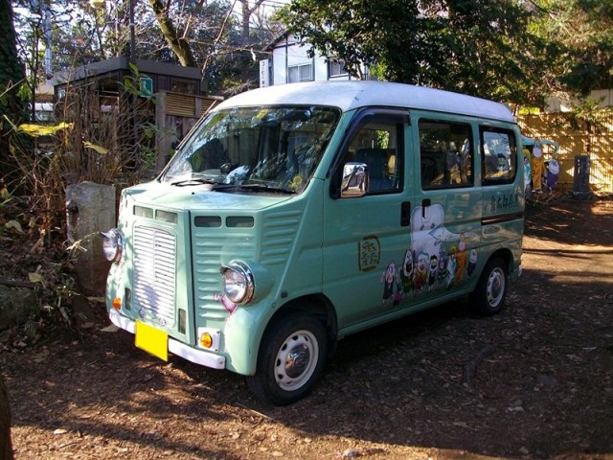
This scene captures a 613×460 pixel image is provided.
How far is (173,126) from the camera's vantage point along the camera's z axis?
8781mm

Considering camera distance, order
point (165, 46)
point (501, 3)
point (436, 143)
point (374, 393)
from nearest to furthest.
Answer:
point (374, 393) → point (436, 143) → point (501, 3) → point (165, 46)

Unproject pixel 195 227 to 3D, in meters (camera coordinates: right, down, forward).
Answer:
(-0.71, -0.02, 3.62)

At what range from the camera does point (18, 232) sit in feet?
18.7

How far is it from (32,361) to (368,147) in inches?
123

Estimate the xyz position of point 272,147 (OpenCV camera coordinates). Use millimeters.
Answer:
(-255, -622, 4250)

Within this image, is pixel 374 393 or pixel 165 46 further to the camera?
pixel 165 46

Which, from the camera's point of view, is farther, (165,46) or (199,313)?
(165,46)

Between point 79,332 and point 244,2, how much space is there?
14.4 meters

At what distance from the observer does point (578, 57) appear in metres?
14.8

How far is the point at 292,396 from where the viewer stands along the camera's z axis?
3916mm

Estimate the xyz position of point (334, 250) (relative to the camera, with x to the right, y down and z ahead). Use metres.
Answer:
(0.20, 0.15, 4.05)

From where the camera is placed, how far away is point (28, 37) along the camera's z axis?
297 inches

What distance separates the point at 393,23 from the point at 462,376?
7350 millimetres

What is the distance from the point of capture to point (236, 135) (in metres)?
4.50

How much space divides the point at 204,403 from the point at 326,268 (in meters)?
1.26

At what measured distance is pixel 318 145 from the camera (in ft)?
13.4

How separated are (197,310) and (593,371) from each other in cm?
329

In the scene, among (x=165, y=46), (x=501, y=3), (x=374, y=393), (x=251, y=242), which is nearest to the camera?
(x=251, y=242)

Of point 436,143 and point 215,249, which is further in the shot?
point 436,143

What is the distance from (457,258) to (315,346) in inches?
78.6

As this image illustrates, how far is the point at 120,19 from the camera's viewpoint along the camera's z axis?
17.5m

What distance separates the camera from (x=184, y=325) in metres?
3.69
